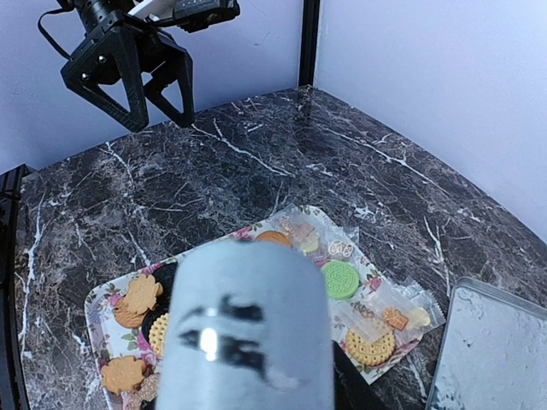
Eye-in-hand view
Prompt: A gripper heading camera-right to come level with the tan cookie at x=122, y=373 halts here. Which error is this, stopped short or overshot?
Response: Overshot

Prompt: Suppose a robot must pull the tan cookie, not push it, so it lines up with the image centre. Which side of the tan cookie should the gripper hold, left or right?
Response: Right

